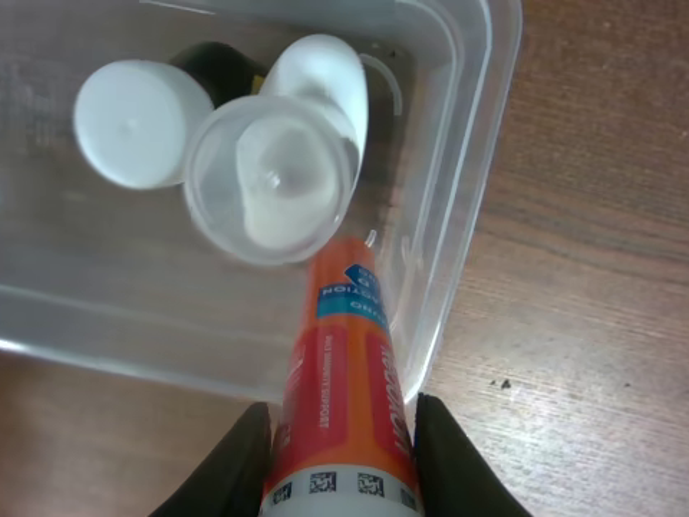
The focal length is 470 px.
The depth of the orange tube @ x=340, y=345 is 0.098 m.
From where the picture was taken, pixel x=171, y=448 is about 0.275 m away.
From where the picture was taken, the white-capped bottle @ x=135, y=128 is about 0.105 m away.
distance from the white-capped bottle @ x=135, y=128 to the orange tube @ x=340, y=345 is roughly 0.068 m
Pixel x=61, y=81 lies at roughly 0.215 m from the camera.
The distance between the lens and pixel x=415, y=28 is 0.203 m.
